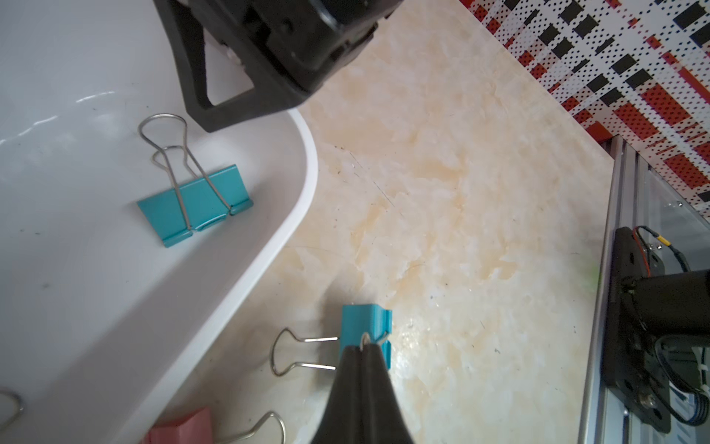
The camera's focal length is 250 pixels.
How much farther than the point at [376, 275] is the point at [556, 154] from the camera, in millimetres? 150
Which is closer to the camera if you compare the point at [623, 360] and the point at [608, 129]? point at [623, 360]
Tell me the distance from the camera to the point at [584, 322]. Give it in millimetres. 244
dist the point at [409, 252] to the point at [556, 154], in millimetres? 281
